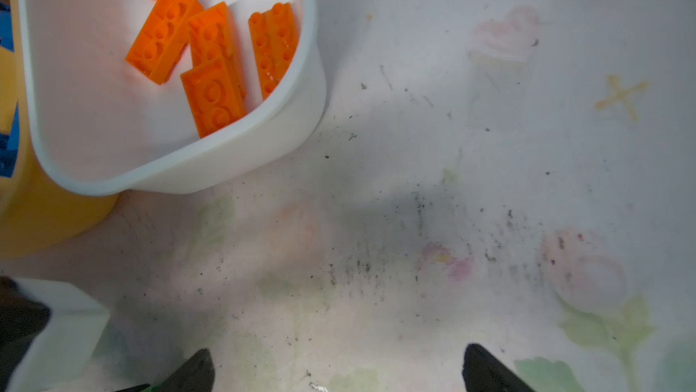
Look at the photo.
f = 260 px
Suppose the planner mirrors the frame horizontally. Which side, left or right, holds the yellow container at (31, 216)? Right
Where would the white container at (113, 129) land, top or bottom, once the image is given a quarter-turn counterclockwise? Bottom
